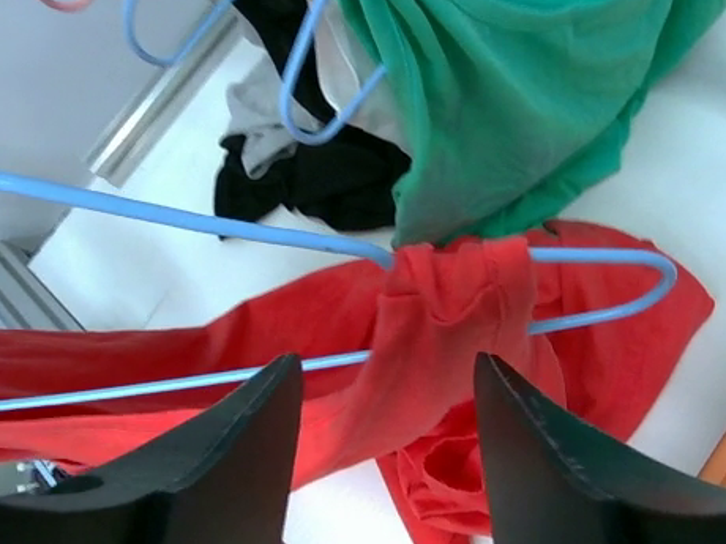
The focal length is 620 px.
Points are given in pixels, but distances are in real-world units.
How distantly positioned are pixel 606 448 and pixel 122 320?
2.088 ft

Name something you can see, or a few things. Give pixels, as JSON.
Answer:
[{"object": "red strap", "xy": [452, 308]}]

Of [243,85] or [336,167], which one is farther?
[243,85]

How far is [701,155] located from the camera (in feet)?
1.565

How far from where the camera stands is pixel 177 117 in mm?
733

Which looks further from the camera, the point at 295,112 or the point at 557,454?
the point at 295,112

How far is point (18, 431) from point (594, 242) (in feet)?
1.216

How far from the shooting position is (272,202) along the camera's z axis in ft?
2.015

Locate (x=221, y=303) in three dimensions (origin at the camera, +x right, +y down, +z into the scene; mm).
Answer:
(-137, 31, 607)

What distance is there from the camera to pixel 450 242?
46.9 centimetres

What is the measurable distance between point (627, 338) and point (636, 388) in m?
0.036

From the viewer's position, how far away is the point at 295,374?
0.139 meters

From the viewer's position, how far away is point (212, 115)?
711 mm

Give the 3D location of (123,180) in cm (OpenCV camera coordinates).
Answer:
(-27.7, -10.6, 73.0)

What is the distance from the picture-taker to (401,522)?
1.511 ft

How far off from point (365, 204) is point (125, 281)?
29.4 cm

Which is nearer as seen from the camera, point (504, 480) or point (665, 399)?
point (504, 480)

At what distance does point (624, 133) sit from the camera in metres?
0.496
